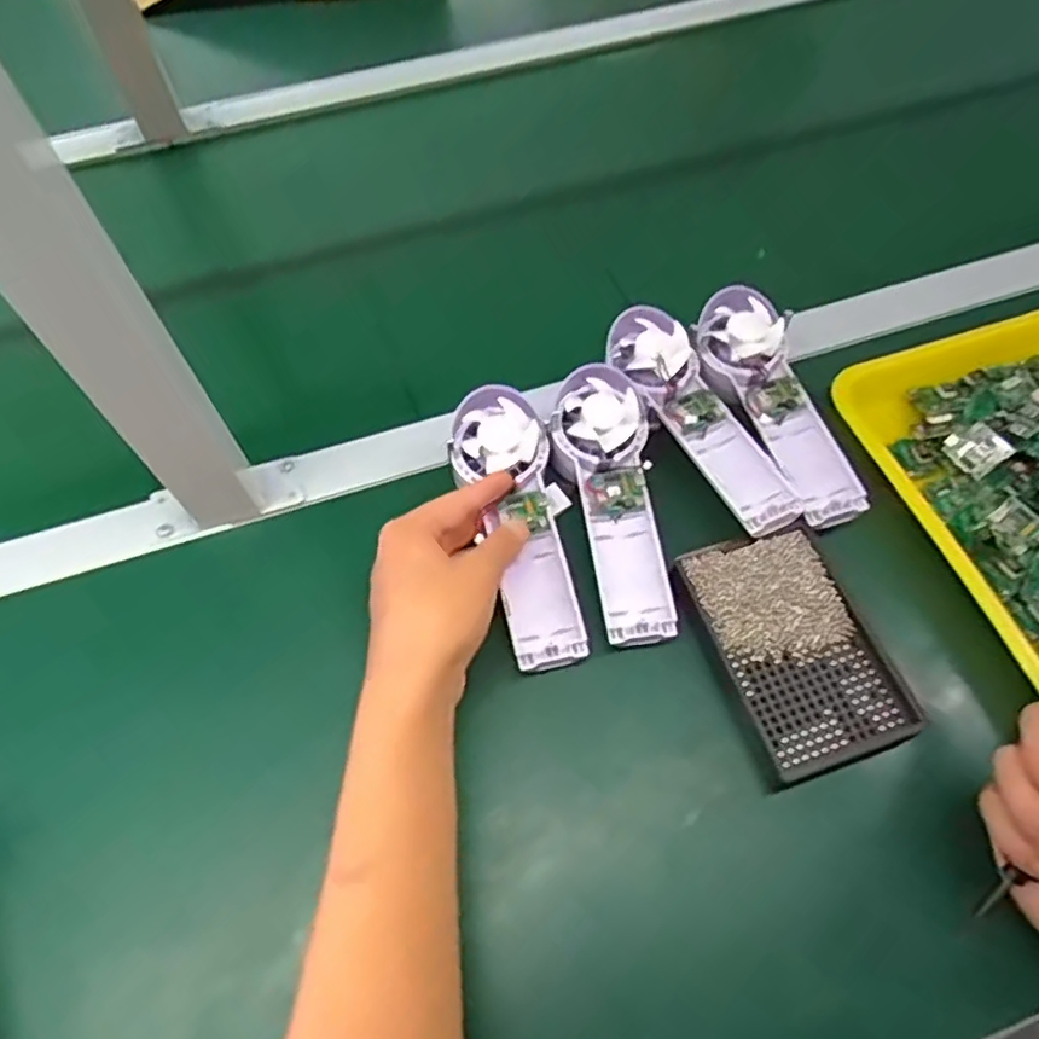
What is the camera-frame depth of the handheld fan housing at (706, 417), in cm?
48.2
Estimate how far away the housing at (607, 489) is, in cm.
46.7
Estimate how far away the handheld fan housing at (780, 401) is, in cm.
49.5
